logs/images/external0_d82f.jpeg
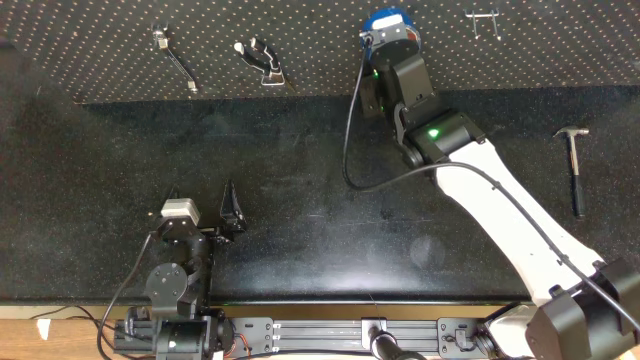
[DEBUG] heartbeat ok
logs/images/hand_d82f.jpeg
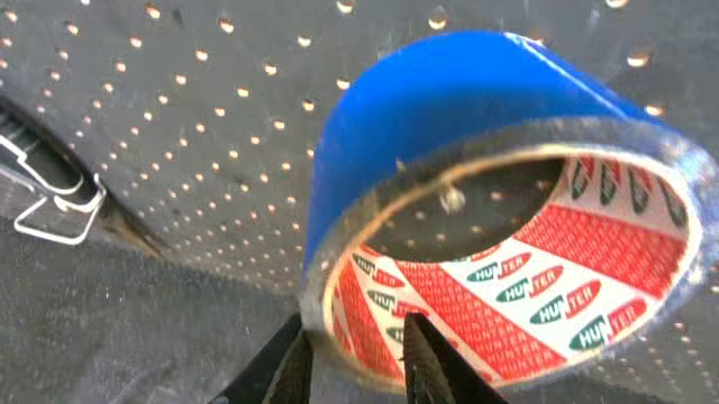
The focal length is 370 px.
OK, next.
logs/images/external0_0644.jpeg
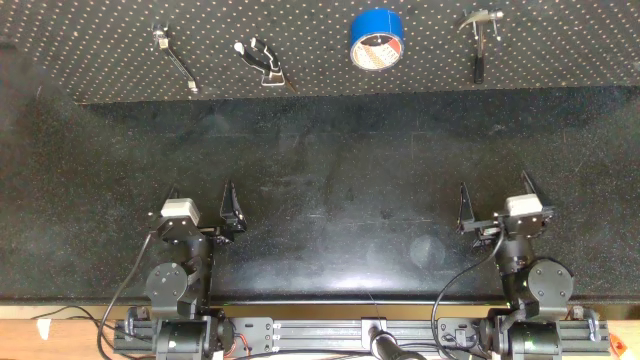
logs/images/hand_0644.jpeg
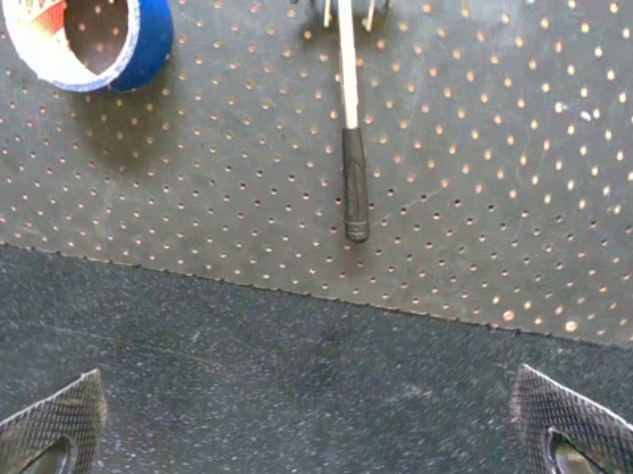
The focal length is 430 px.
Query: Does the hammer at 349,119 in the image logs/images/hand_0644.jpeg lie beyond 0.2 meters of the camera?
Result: yes
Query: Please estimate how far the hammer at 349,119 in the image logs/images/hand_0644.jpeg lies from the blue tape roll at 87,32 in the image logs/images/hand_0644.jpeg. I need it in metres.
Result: about 0.203 meters
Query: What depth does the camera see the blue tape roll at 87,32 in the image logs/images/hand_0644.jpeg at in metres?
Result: about 0.315 meters
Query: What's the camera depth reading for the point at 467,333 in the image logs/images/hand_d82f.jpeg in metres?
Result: about 0.128 meters
